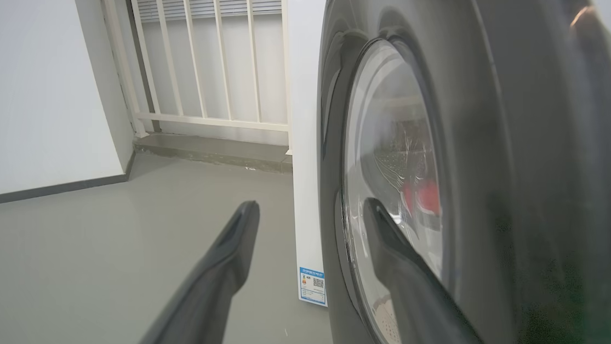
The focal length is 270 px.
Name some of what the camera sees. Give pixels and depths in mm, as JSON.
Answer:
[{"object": "pale railing", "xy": [195, 51], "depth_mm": 1514}, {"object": "blue label", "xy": [312, 286], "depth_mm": 674}]

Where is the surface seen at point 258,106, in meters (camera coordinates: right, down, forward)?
(-0.263, -0.369, 1.547)

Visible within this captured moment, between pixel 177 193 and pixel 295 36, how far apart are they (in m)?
1.145

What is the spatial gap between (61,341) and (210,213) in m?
0.620

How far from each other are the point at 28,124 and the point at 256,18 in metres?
1.181

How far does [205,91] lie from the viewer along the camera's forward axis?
5.311 ft

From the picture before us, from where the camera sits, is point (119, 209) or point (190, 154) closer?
point (119, 209)

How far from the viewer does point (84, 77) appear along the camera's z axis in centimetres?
128.3

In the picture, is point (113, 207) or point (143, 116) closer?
point (113, 207)

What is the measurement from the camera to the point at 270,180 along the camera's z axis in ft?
4.838

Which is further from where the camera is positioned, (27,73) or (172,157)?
(172,157)

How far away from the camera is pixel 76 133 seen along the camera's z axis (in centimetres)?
134.9

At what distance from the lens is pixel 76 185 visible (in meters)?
1.417

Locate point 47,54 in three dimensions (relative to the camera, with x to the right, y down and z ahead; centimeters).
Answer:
(-114.2, -52.1, 119.2)

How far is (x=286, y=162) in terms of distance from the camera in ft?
5.052

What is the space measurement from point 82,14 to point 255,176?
1.096 meters

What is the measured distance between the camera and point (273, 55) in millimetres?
1413

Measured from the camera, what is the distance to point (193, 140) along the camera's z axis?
72.71 inches
